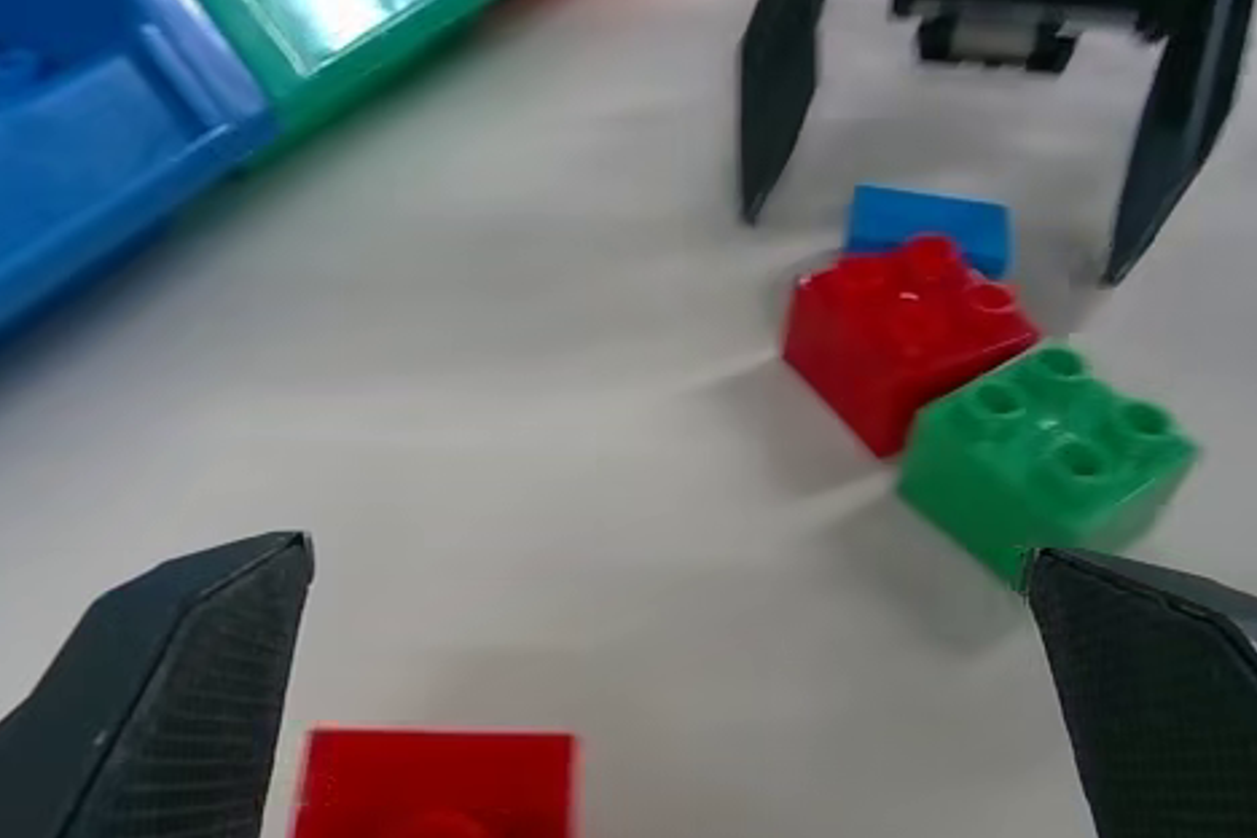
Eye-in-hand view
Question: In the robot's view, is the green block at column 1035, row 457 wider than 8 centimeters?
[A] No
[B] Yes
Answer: A

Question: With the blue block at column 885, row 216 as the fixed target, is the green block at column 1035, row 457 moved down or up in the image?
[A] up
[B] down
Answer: A

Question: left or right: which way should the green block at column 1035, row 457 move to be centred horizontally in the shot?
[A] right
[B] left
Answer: B

